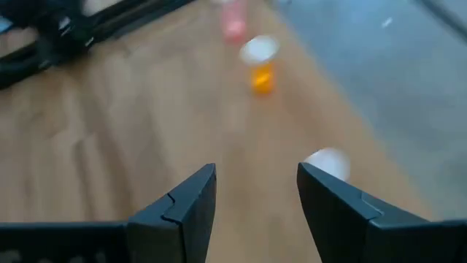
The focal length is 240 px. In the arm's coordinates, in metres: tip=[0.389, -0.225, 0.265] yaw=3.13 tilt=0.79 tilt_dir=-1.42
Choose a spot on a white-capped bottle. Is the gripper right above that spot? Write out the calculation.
White-capped bottle: pixel (328, 164)
Spot straight below the gripper: (270, 204)
Offset right in the image ≈ 0.043 m
Offset up in the image ≈ 0.018 m
Image right, in the arm's axes = (cos(yaw), sin(yaw)) = (cos(3.13), sin(3.13)) = (-1.000, 0.012)
Image up, in the arm's axes = (-sin(yaw), cos(yaw)) = (-0.012, -1.000)
Move = offset right · image right + offset up · image up = 0.043 · (-1.000, 0.012) + 0.018 · (-0.012, -1.000) = (-0.043, -0.017) m
Goal = tip + move = (0.389, -0.225) + (-0.043, -0.017) = (0.346, -0.242) m
Length of the move = √((-0.043)² + (-0.017)²) = 0.046 m
Lined up (within 0.02 m)? 0.046 ≥ 0.02, so no
